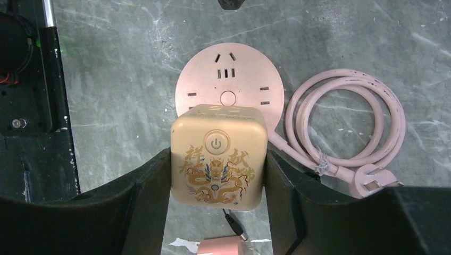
<question>Suppose a leash fixed at the camera lets a toy go as far as the power button at (216, 139) at most. Could the toy get to the disc?
[1] yes
[2] no</question>
<answer>[2] no</answer>
<question>Pushing a blind up over this picture from the bottom, which disappears first: the disc or the power button at (216, 139)?
[1] the power button
[2] the disc</question>
<answer>[1] the power button</answer>
